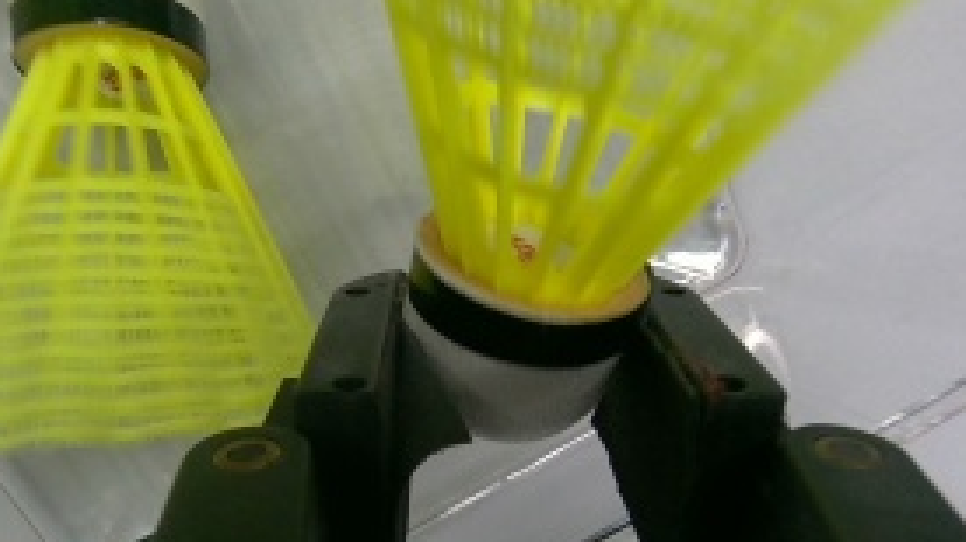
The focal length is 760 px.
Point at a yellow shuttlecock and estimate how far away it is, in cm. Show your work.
Pixel: (117, 323)
Edge pixels: (76, 442), (199, 26)
Apparent span = sqrt((199 - 76)**2 + (442 - 26)**2) = 434 px
True span ~ 5.8 cm
Distance from the camera = focal length * true span / apparent span = 760 * 5.8 / 434 = 10.2 cm
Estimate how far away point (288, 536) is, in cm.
6.5
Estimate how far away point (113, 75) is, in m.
0.102
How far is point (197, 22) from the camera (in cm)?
10.5
